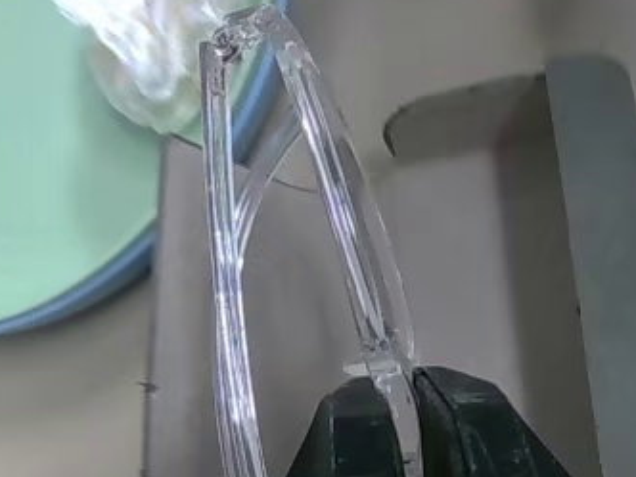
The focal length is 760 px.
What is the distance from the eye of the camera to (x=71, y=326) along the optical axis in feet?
0.756

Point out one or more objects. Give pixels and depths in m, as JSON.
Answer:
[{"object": "light blue plate", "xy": [113, 280], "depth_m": 0.216}]

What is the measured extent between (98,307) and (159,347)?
6.9cm

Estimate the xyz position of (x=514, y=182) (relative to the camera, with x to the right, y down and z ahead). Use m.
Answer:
(0.049, -0.013, 0.190)

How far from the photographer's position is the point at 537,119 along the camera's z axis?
0.189 m

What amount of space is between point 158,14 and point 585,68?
127 millimetres

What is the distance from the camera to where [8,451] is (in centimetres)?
22.3

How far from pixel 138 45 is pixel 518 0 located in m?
0.110

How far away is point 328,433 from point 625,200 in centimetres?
10.6

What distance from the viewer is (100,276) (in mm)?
213

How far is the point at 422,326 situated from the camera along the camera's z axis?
7.27 inches

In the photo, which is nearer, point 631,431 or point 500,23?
point 631,431

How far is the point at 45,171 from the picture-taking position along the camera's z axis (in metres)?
0.263

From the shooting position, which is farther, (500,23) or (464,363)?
(500,23)

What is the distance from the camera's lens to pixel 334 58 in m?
0.229

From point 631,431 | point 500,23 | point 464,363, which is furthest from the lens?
point 500,23

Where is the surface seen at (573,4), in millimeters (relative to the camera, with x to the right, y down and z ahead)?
(68, -62, 206)

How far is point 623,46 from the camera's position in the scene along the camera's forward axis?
196mm
